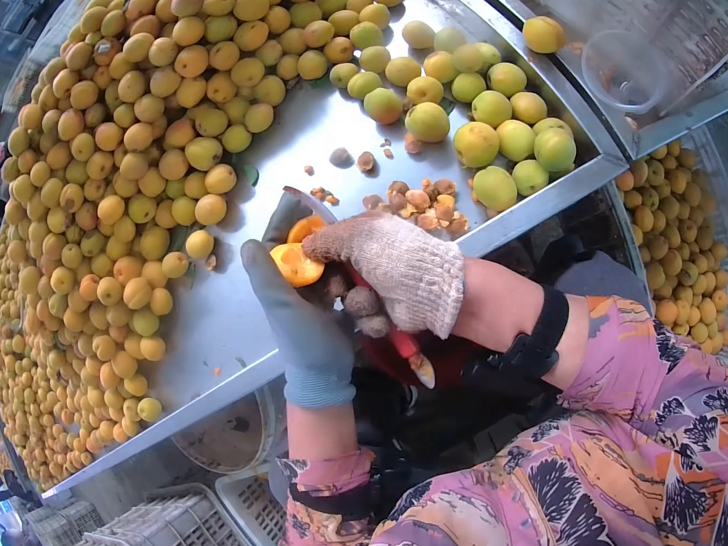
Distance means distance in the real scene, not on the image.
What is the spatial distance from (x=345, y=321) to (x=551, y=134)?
0.854 feet

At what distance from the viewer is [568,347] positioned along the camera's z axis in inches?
7.36

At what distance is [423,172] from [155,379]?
19.96 inches

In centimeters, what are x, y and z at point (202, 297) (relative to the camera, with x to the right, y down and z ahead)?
(-22.3, 3.0, 41.5)

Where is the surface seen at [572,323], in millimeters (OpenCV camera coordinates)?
(142, 32, 190)

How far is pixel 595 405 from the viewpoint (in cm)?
19.5

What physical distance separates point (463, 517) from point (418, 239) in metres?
0.211

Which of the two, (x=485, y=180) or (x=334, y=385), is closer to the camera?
(x=334, y=385)

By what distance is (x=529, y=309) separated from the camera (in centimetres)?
19.6

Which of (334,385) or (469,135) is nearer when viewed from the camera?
(334,385)

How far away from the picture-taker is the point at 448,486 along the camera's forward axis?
234mm

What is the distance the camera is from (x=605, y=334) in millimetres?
182

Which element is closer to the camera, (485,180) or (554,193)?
(554,193)

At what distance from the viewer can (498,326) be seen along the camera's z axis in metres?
0.205

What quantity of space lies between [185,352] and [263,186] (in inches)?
10.35

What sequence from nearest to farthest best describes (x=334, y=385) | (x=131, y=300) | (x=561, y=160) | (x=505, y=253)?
(x=334, y=385), (x=561, y=160), (x=131, y=300), (x=505, y=253)

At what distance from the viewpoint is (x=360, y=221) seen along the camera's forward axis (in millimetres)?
220

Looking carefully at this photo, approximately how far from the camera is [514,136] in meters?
0.290

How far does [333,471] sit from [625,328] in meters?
0.256

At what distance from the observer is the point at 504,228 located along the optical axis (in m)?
0.278

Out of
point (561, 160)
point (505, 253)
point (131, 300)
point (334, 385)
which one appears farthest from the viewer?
point (505, 253)

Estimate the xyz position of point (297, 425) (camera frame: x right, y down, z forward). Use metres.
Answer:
(-0.056, 0.125, 0.248)

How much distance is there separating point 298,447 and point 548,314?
22.6cm
